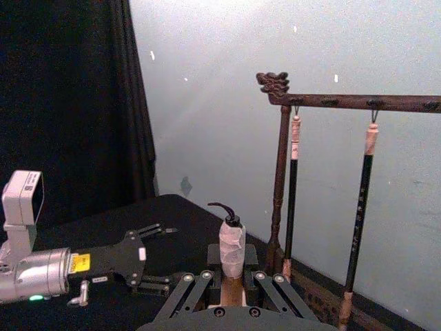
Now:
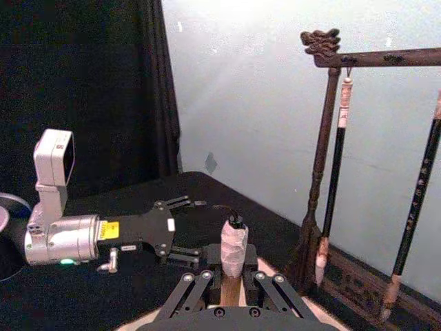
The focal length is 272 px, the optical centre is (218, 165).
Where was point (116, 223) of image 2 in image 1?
[88, 255]
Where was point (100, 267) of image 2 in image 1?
[71, 302]
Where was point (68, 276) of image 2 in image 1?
[38, 311]
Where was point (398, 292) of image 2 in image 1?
[350, 307]
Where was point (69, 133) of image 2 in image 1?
[39, 173]
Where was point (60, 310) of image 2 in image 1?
out of view
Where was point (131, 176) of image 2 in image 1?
[106, 201]
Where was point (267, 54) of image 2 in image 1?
[233, 85]
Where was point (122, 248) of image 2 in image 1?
[93, 280]
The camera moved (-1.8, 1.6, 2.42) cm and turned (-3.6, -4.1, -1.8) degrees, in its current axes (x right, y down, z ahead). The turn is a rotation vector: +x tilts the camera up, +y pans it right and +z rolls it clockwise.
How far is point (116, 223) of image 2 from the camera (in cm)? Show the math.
Match in image 1: (88, 255)
Lens distortion: small
Without the rotation = (88, 255) rotated by (3.6, 4.1, 1.8) degrees = (111, 230)
Shift in y = 230 − 223 = 7 px, too small to triangulate
Estimated depth ≈ 35.7 cm
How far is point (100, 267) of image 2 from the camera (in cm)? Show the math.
Match in image 1: (71, 302)
Lens distortion: small
Without the rotation = (71, 302) rotated by (3.6, 4.1, 1.8) degrees = (95, 273)
Shift in y = 273 − 267 = 6 px, too small to triangulate
Estimated depth ≈ 32.4 cm
